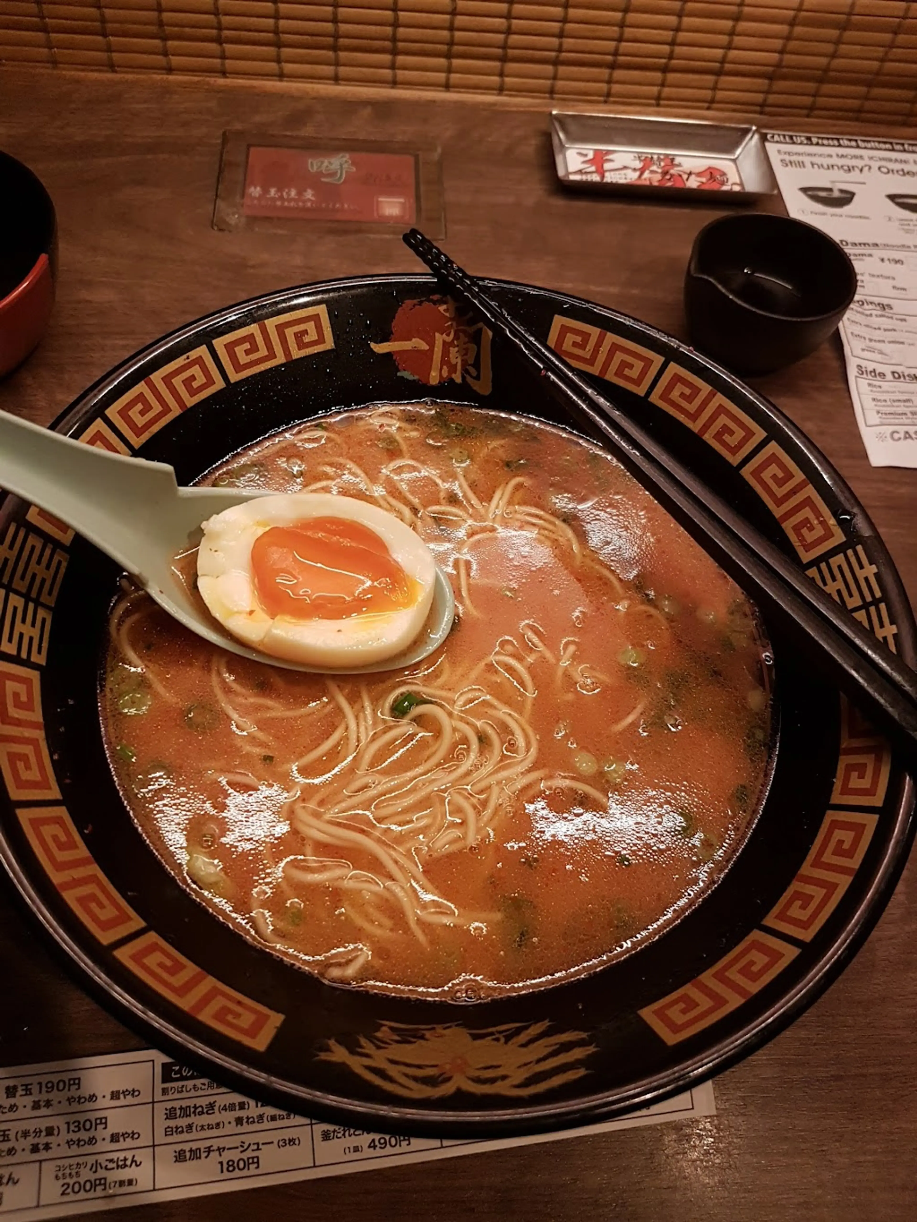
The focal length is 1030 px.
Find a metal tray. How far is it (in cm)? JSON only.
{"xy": [662, 156], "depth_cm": 38.0}
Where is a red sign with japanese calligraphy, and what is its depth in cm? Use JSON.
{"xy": [330, 186], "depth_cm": 35.4}
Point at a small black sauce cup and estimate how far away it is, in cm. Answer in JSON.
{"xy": [764, 291], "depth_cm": 33.8}
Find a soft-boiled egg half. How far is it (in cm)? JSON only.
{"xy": [317, 578], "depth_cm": 26.5}
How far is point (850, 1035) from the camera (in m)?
0.24
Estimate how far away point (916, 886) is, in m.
0.26
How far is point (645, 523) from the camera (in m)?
0.29
